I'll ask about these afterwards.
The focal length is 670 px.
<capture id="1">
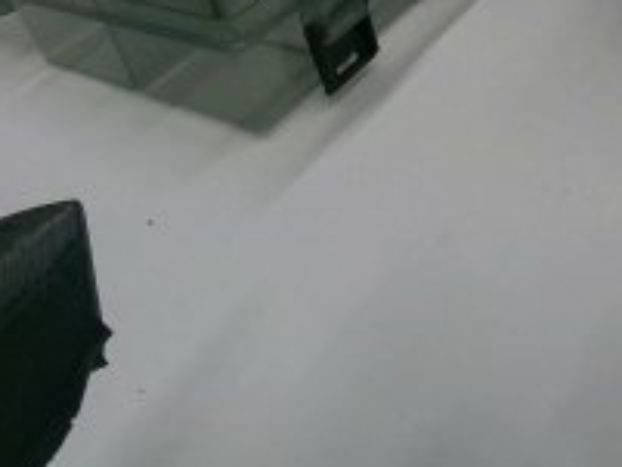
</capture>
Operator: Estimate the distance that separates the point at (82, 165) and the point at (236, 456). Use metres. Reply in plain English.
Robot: Somewhere around 0.130 m.
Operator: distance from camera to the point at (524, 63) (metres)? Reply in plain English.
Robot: That's 0.222 m.
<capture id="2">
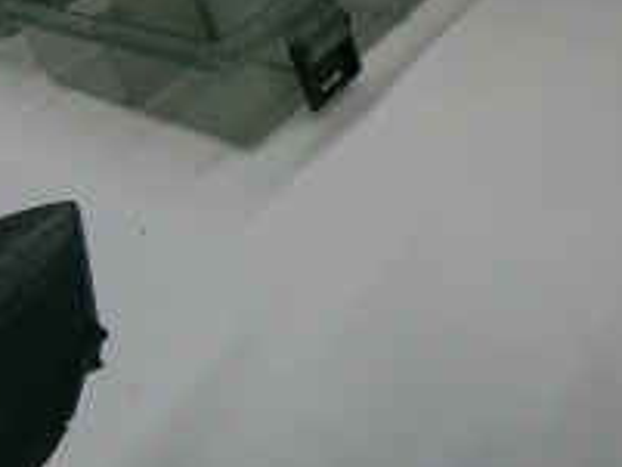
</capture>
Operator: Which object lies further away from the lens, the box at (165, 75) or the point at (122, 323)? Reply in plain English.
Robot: The box at (165, 75) is farther.
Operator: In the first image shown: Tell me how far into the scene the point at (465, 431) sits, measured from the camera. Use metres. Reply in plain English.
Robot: Looks like 0.135 m.
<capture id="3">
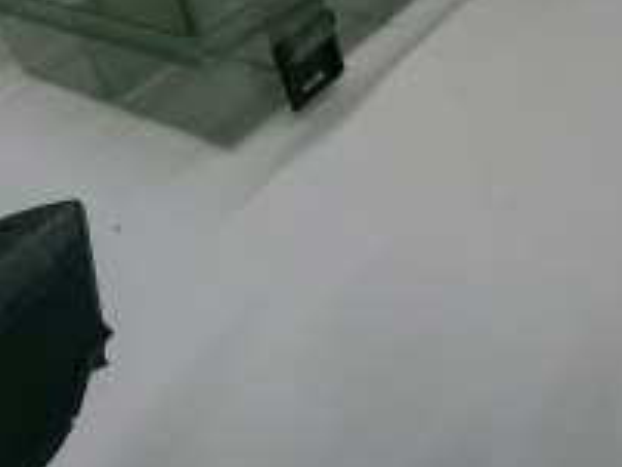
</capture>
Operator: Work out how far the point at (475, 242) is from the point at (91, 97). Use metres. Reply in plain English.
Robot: ~0.169 m
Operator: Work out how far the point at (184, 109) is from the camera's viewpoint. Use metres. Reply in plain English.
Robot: I'd estimate 0.234 m.
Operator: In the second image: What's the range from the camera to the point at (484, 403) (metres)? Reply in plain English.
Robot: Depth: 0.147 m.
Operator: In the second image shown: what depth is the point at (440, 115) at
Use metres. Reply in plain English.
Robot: The point at (440, 115) sits about 0.228 m away.
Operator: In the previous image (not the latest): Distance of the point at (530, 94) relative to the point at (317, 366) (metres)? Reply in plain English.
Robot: Looks like 0.125 m.
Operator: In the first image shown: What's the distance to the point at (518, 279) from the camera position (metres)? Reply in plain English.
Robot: The camera is 0.159 m from the point at (518, 279).
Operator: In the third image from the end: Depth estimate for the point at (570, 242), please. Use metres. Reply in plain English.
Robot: Looks like 0.164 m.
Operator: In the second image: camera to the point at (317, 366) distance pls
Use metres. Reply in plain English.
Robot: It's 0.164 m away.
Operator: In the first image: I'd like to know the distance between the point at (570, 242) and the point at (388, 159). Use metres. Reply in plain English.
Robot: The distance is about 0.061 m.
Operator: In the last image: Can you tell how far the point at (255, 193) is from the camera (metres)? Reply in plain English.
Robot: The point at (255, 193) sits about 0.213 m away.
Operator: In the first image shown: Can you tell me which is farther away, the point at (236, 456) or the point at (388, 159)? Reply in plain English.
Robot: The point at (388, 159), by depth.
